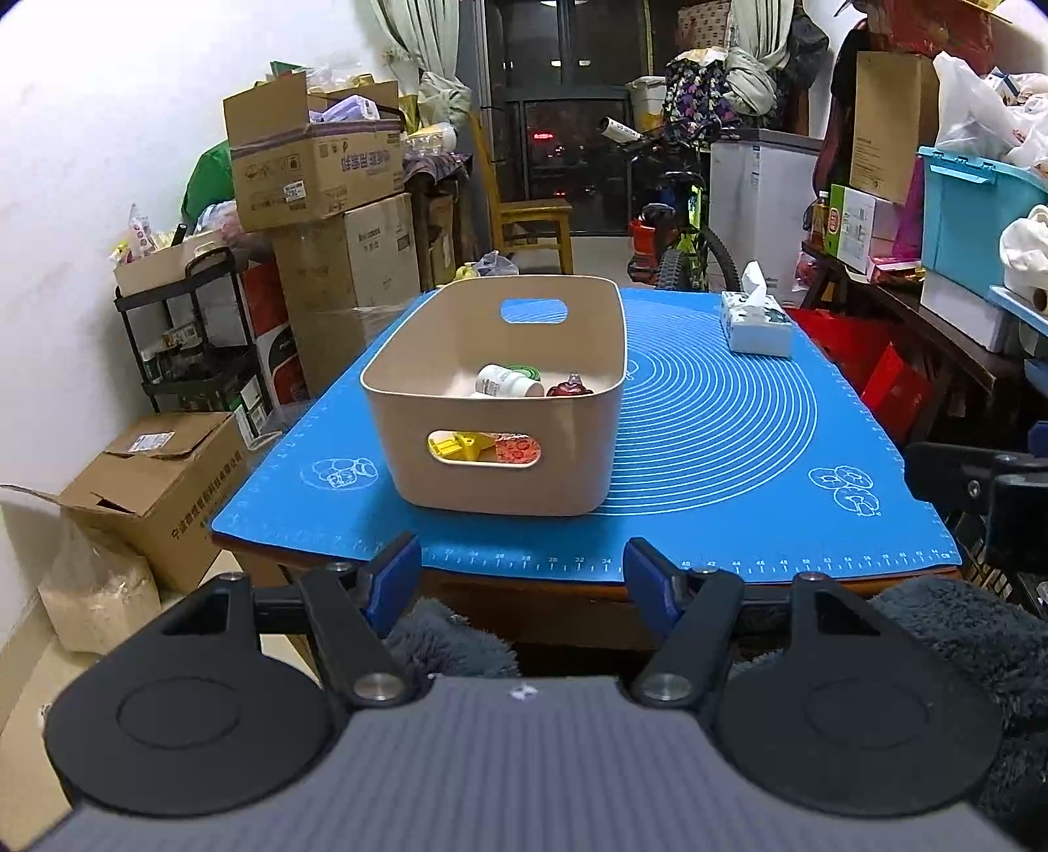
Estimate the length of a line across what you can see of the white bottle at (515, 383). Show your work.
True span ≈ 6.8 cm
Edge pixels: (476, 378), (544, 388)
Span in the image = √((544 − 476)² + (388 − 378)²) = 69 px
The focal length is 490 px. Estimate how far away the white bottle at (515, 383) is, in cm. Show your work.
Distance from the camera = focal length × true span ÷ span in the image = 490 × 6.8 ÷ 69 = 48.3 cm
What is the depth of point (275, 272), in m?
1.18
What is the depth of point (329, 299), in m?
1.18
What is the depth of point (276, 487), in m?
0.43
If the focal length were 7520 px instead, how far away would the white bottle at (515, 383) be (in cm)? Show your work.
Distance from the camera = focal length × true span ÷ span in the image = 7520 × 6.8 ÷ 69 = 741.1 cm
